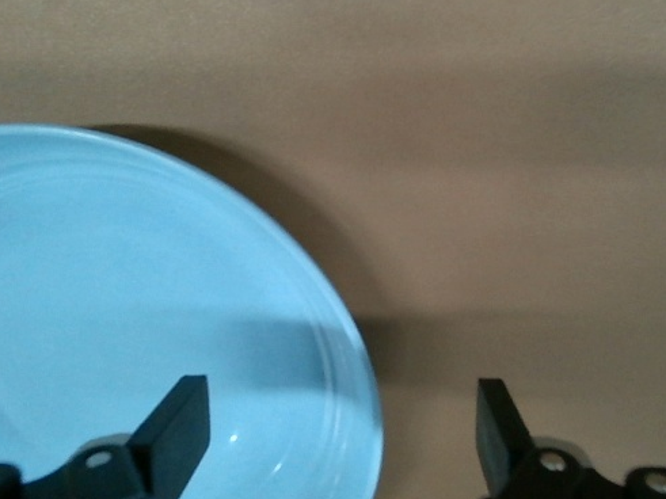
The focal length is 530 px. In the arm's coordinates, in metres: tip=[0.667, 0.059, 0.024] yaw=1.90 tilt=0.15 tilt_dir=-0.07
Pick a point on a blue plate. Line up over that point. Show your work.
Blue plate: at (121, 312)
Where the gripper would land: (350, 379)
Gap right in the picture ≈ -0.082 m
Gap up in the picture ≈ 0.017 m
Picture right, in the arm's axes = (cos(yaw), sin(yaw)) = (cos(1.90), sin(1.90)) = (-0.323, 0.946)
Picture up, in the arm's axes = (-sin(yaw), cos(yaw)) = (-0.946, -0.323)
Move = gap right × picture right + gap up × picture up = -0.082 × (-0.323, 0.946) + 0.017 × (-0.946, -0.323) = (0.010, -0.083) m
Target = tip + move = (0.667, 0.059) + (0.010, -0.083) = (0.677, -0.024) m
Length of the move = √(0.010² + (-0.083)²) = 0.084 m
Already lined up (within 0.02 m)? 0.084 ≥ 0.02, so no
